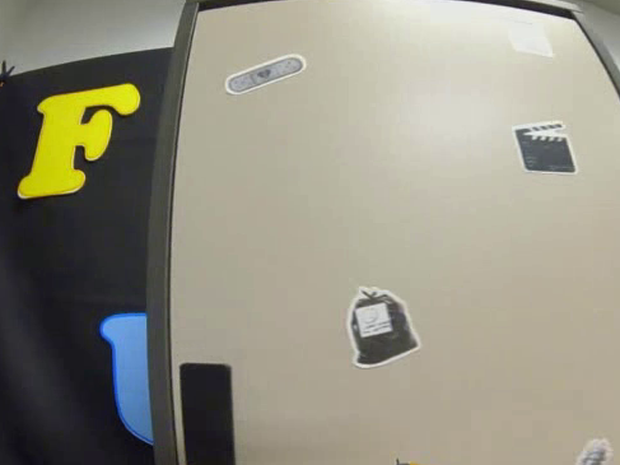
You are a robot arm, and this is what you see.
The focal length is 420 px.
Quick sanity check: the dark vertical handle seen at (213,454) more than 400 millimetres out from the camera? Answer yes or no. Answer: no
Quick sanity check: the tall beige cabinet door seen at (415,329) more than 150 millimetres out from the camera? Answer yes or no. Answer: yes
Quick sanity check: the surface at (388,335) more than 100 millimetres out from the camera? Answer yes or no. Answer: yes
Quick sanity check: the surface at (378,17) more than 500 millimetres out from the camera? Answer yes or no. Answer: no
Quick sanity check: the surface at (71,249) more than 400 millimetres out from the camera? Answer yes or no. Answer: yes
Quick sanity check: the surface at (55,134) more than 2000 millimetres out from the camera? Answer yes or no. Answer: no
